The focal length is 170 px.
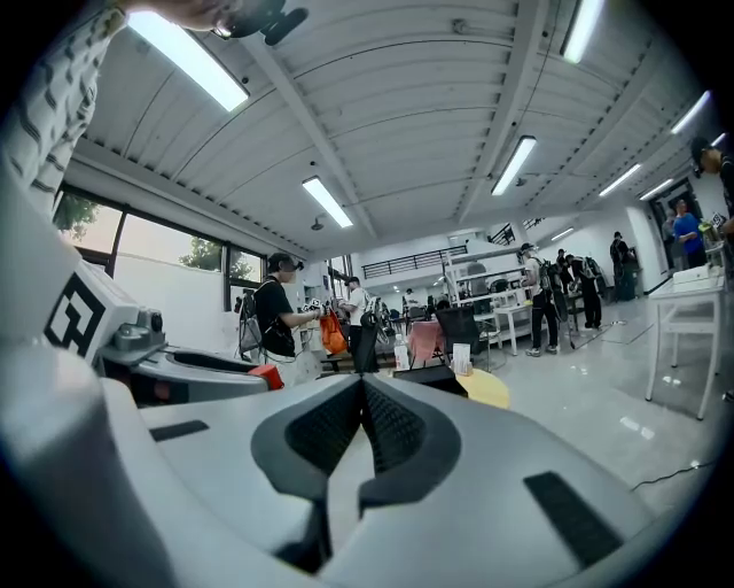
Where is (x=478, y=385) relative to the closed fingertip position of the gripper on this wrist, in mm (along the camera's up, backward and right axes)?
(-319, -458, 447)

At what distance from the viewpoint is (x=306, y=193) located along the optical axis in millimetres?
2256

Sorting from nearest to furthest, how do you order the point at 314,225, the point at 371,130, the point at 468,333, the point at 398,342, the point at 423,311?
the point at 398,342
the point at 371,130
the point at 468,333
the point at 314,225
the point at 423,311

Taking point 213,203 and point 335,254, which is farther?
point 335,254

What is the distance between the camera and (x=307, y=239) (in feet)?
12.085

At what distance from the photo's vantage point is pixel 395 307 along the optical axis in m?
4.633

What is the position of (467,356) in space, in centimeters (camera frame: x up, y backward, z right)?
(-29.6, -69.1, 45.2)

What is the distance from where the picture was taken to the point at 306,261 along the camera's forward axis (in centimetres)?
424.6

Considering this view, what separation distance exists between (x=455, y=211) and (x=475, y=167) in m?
1.352

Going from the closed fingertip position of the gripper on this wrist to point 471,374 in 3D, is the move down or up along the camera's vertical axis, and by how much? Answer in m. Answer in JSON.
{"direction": "down", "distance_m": 0.326}

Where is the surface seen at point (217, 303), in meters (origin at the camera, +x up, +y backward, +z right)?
(-0.199, -2.173, -2.296)

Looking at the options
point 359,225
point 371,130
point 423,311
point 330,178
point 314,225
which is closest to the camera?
point 371,130

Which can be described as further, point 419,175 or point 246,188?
point 419,175

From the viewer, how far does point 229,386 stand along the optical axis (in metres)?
0.098

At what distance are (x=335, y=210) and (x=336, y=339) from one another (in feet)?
5.695

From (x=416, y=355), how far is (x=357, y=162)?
272.0cm

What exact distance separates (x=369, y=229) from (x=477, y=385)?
10.259ft

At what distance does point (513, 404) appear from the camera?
3.730 feet

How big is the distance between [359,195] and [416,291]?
10.176 feet

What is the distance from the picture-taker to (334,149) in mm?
1564

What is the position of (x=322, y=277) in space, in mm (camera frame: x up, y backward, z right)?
(366, -4612, -1198)

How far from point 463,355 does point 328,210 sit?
7.417 feet

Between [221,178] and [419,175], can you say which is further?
[419,175]

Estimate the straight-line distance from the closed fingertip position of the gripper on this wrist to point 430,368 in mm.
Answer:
723

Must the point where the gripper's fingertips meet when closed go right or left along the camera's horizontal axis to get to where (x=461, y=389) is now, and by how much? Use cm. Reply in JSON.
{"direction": "right", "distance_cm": 33.2}

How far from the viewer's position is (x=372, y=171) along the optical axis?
6.678ft

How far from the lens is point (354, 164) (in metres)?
1.875
